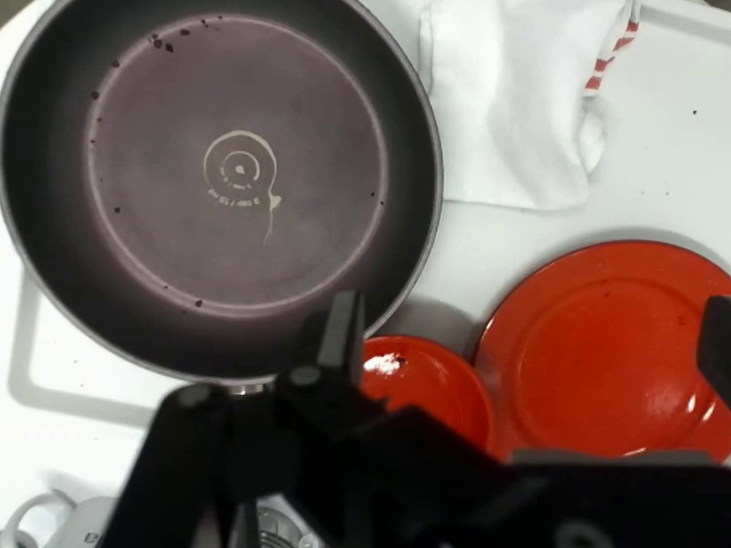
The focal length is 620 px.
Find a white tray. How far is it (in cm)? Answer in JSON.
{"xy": [702, 172], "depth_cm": 50.7}
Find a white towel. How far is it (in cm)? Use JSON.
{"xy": [526, 29], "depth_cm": 46.8}
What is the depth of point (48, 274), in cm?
45.5
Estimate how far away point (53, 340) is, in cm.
53.0
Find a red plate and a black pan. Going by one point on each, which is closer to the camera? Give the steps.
Red plate: pixel (601, 391), depth ≈ 55.4 cm
Black pan: pixel (220, 158), depth ≈ 48.7 cm
Comparison: 48.7 < 55.4
Closer: black pan
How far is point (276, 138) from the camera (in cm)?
48.4
